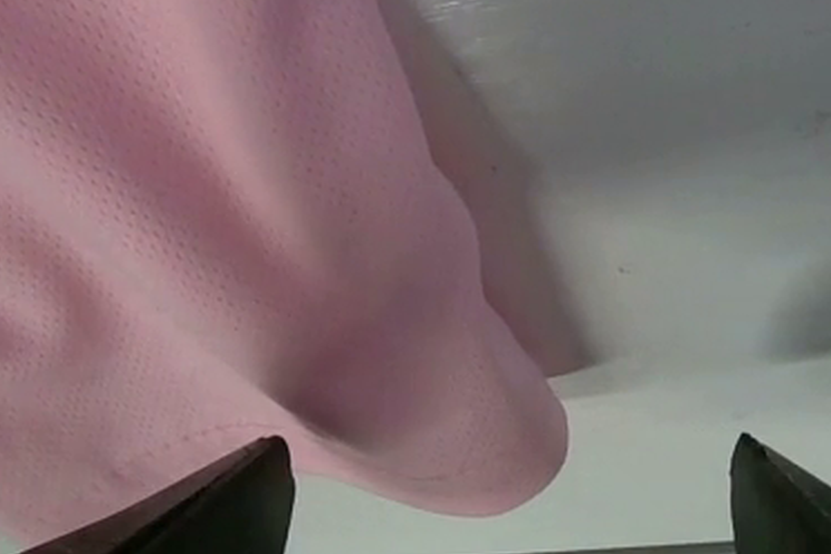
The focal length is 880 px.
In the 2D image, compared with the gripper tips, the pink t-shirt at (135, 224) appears higher.
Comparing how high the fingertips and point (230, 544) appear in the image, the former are higher.
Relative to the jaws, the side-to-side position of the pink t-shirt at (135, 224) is 0.06 metres left.
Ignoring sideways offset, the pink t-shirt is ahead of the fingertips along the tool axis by 0.02 metres.
